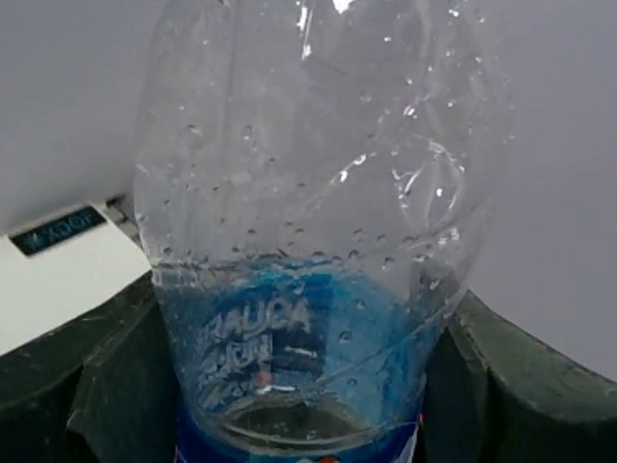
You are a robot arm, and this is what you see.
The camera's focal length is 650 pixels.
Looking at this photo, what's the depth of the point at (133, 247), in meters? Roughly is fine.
I'd say 0.74 m.
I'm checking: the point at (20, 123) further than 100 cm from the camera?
No.
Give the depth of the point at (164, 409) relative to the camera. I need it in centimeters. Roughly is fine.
About 12 cm.
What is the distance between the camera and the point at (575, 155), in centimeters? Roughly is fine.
Somewhere near 52 cm.
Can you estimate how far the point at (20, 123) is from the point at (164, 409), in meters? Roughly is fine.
Straight line: 0.52 m.
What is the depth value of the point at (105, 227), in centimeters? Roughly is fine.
Around 74 cm.
